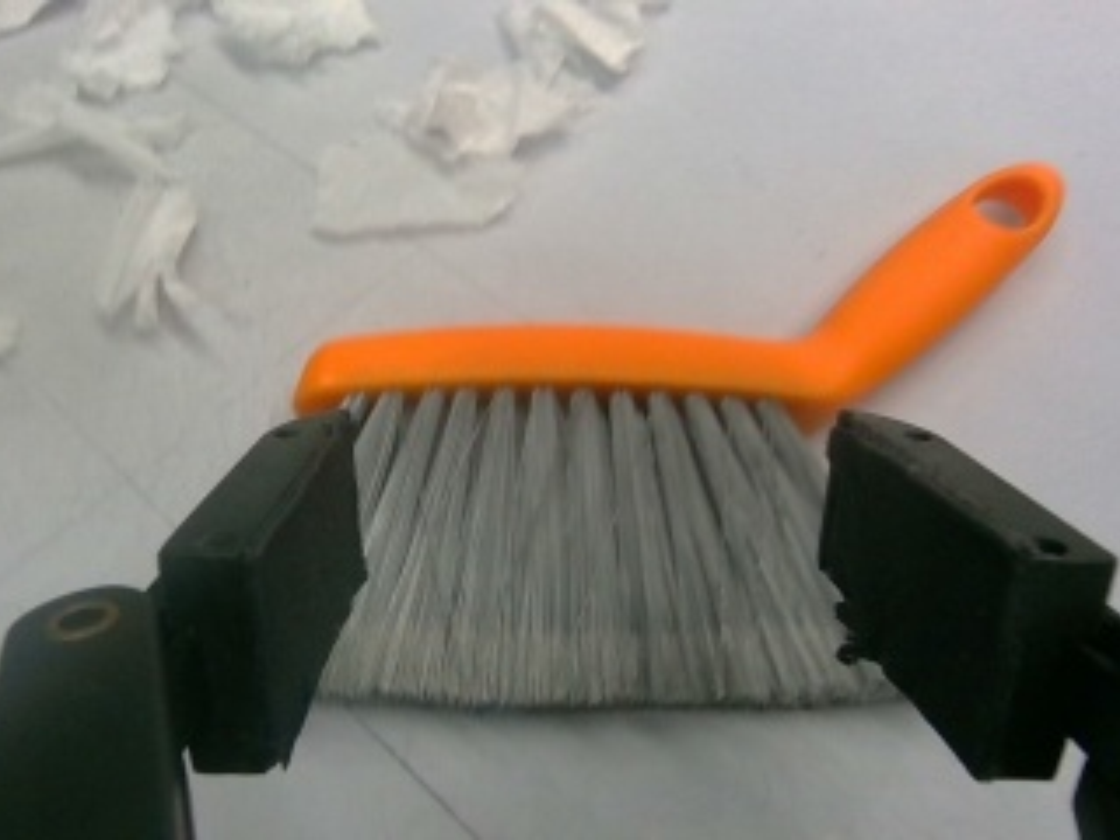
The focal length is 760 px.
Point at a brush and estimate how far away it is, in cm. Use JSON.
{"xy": [589, 467], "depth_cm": 15.5}
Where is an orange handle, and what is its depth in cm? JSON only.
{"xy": [943, 267], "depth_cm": 18.6}
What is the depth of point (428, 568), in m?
0.140
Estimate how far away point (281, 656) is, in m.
0.072
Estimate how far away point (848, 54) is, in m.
0.249
